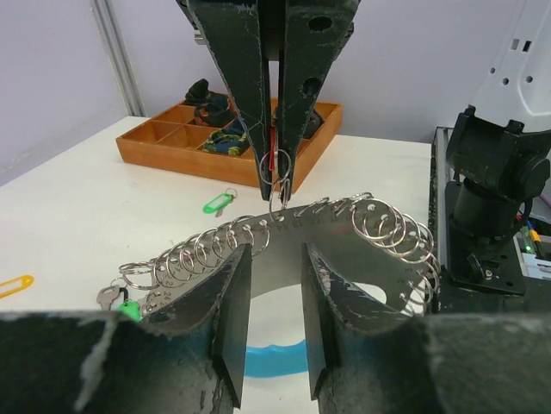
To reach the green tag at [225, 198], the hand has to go left.
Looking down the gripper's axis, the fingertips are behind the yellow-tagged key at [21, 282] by 4.2 inches.
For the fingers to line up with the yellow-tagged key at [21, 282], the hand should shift 12.1 inches to the left.
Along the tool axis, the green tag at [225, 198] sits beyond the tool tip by 9.9 inches.
